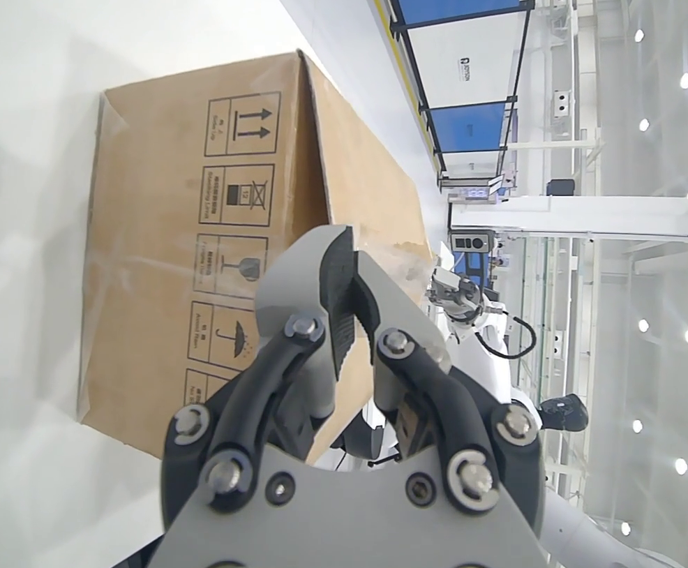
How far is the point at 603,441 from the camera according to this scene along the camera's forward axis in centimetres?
509.9

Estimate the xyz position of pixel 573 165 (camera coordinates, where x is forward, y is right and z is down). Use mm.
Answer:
(5173, 3783, -1952)

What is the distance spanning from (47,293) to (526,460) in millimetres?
270

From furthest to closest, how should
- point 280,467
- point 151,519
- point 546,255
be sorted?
point 546,255 → point 151,519 → point 280,467

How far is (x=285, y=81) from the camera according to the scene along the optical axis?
16.1cm

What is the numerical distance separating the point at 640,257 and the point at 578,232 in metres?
1.228

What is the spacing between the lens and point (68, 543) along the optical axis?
23.6 cm

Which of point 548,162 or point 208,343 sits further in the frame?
point 548,162

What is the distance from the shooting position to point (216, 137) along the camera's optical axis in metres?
0.179

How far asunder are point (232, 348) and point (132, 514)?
218 mm

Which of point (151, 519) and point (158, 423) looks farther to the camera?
point (151, 519)

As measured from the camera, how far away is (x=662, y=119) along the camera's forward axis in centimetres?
414.7

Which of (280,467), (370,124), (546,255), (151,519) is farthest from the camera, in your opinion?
(546,255)

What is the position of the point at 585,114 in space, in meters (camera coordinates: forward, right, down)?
(4.823, 3.808, -2.660)

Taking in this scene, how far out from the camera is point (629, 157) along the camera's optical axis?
4646mm

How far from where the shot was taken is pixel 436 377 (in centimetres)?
8.0

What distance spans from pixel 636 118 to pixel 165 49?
6717 millimetres

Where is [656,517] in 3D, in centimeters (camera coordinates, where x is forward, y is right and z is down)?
(457.3, 457.7, 347.6)

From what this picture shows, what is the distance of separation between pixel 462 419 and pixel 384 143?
3084 mm

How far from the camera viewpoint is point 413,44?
2.876m

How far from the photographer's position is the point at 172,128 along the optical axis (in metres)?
0.192

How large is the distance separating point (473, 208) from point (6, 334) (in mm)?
6448

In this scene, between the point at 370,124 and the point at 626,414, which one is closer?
the point at 370,124
